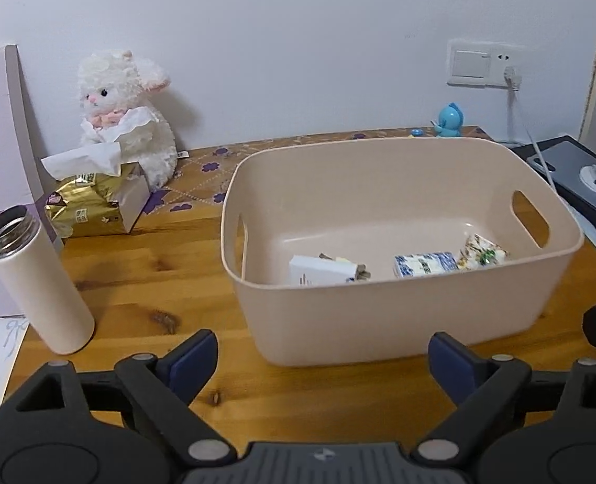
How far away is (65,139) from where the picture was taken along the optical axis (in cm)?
63.4

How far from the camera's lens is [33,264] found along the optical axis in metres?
0.284

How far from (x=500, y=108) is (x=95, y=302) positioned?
0.793 m

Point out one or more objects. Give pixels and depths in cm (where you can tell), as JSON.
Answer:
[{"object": "beige bin", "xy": [397, 320], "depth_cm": 26.5}, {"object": "white flask", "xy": [38, 286], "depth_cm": 29.6}, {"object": "white box", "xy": [318, 271], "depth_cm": 33.2}, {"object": "wooden desk", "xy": [156, 289], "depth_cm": 41.7}, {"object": "blue-and-white packet", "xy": [426, 264]}, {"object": "small blue figurine", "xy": [449, 120], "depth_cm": 61.8}]

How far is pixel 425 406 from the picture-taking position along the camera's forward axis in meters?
0.288

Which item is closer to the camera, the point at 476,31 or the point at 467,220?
the point at 467,220

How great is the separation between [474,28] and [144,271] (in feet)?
2.217

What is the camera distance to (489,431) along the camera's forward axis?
64 mm

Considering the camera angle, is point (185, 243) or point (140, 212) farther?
point (140, 212)

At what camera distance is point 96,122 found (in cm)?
51.7

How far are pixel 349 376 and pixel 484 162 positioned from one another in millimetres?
276

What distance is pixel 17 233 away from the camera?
0.272m

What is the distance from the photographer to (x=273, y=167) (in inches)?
15.79

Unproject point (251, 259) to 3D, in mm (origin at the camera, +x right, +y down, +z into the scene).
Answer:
(-46, 17, 381)

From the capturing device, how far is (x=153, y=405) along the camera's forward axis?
7.4 cm

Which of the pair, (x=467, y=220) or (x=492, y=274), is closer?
(x=492, y=274)

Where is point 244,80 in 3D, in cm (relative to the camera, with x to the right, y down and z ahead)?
(-9.5, -27.4, 62.4)

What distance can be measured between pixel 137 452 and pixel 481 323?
0.291m
